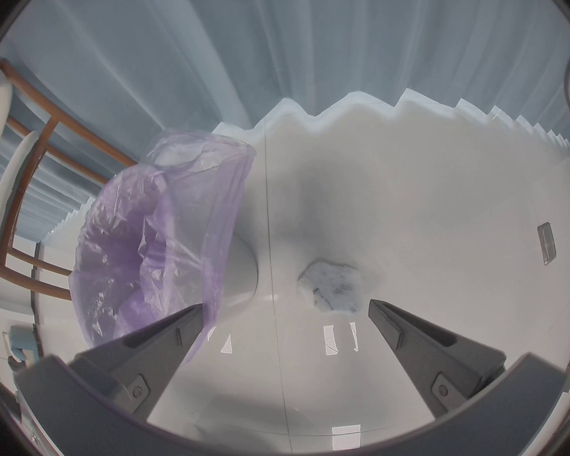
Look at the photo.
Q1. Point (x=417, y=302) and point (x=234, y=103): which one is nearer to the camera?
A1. Point (x=417, y=302).

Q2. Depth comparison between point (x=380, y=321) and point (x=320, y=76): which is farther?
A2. Point (x=320, y=76).

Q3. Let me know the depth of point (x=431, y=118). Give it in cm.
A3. 31.7cm.

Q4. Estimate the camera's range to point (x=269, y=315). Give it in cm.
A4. 30.4cm.

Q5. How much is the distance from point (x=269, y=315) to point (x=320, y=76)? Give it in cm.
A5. 48.9cm.

